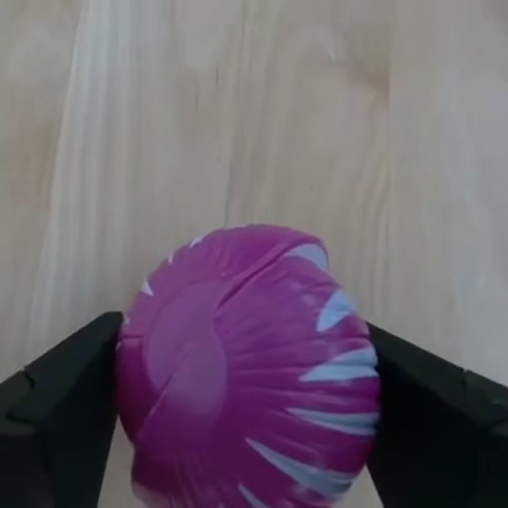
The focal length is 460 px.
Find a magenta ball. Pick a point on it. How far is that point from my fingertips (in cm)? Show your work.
Where the fingertips would meet: pixel (235, 338), depth ≈ 11.0 cm
Magenta ball: pixel (250, 383), depth ≈ 7.5 cm
Ahead = object depth - fingertip depth = 7.5 - 11.0 = -3.5 cm
Right of the fingertips ≈ -0.1 cm
Down from the fingertips ≈ 0.2 cm
Distance = sqrt(ahead^2 + right^2 + down^2) = sqrt((-3.5)^2 + (-0.1)^2 + 0.2^2) = 3.5 cm
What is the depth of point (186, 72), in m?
0.127
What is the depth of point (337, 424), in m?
0.074
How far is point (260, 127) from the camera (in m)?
0.128
